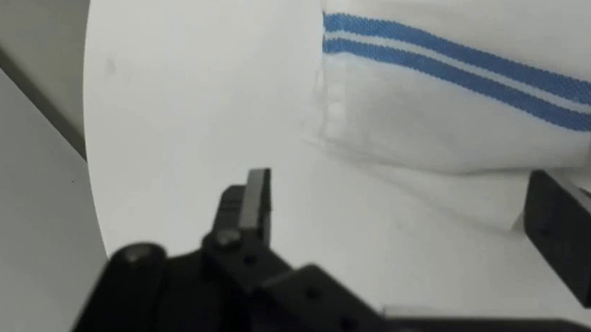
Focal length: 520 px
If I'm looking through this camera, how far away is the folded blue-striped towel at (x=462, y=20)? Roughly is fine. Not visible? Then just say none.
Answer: 9 inches
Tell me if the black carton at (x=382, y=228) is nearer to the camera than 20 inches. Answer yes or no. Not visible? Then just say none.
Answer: none
